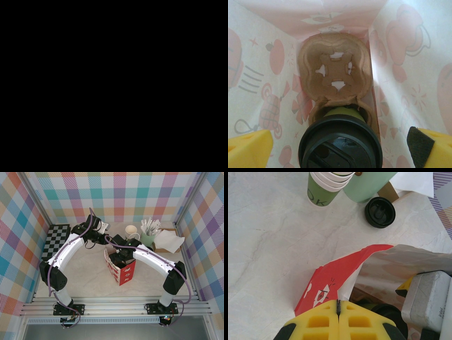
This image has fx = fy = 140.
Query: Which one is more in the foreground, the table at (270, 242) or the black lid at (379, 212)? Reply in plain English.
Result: In this photo, of the table at (270, 242) and the black lid at (379, 212), the one closer to the camera is the table.
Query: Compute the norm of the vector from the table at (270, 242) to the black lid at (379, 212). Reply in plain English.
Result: The estimated distance from the black lid at (379, 212) to the table at (270, 242) is 311 mm.
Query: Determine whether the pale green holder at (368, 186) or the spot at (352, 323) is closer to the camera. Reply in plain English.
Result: Between the spot at (352, 323) and the pale green holder at (368, 186), the nearer to the camera turns out to be the spot at (352, 323).
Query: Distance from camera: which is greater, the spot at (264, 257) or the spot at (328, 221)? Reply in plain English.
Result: Between the spot at (264, 257) and the spot at (328, 221), the greater distance from the camera belongs to the spot at (328, 221).
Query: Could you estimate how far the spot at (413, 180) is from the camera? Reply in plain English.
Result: Seen from the camera, the spot at (413, 180) lies at a depth of 436 mm.
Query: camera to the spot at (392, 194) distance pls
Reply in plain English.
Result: Looking through the camera, the spot at (392, 194) is about 402 mm away.
